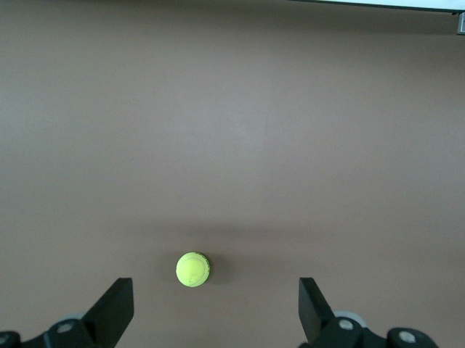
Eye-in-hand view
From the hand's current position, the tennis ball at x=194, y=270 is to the left.
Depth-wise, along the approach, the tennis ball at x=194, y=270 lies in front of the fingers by 37.1cm.
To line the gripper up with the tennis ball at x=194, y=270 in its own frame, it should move 6.9cm left and 15.2cm down.
